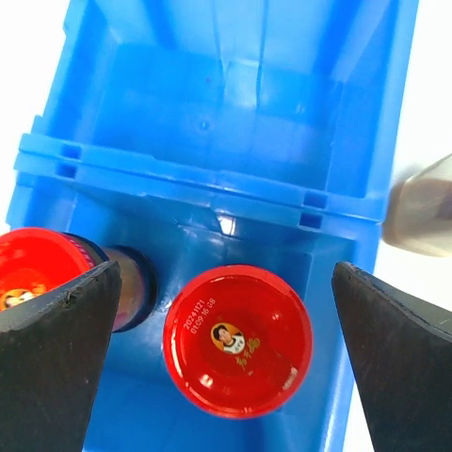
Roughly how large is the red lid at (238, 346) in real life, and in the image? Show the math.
Actual size ~ 6.3 cm
Endpoints: (238, 266), (238, 417)
Apparent size = 417 - 266 = 151 px
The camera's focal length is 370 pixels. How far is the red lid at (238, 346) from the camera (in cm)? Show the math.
Depth = focal length * actual size / apparent size = 370 * 6.3 / 151 = 15.4 cm
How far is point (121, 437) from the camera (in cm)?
20.5
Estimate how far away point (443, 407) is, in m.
0.073
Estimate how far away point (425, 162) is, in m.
0.302
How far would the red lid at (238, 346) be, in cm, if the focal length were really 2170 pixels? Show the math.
Depth = focal length * actual size / apparent size = 2170 * 6.3 / 151 = 90.5 cm
